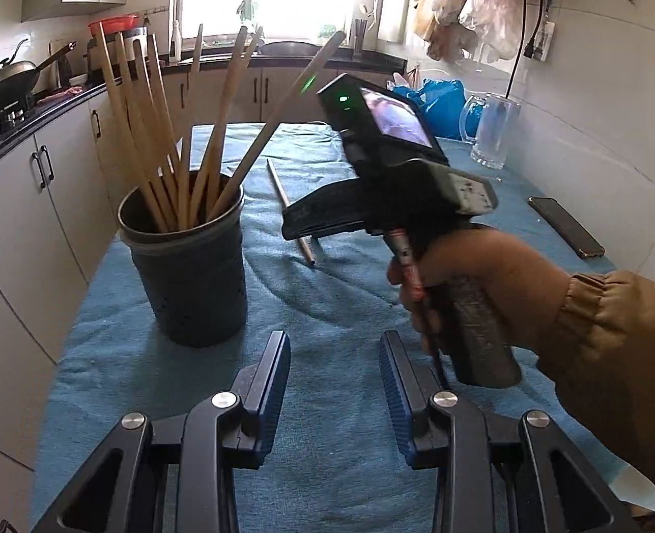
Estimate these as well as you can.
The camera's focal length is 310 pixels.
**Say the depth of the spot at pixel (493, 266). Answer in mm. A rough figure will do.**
147 mm, roughly.

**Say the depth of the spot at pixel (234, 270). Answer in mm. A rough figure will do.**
196 mm, roughly.

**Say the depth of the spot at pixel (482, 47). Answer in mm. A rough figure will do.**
737 mm, roughly.

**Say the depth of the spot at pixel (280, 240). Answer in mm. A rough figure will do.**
311 mm, roughly.

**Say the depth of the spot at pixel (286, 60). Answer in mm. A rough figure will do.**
1238 mm, roughly.

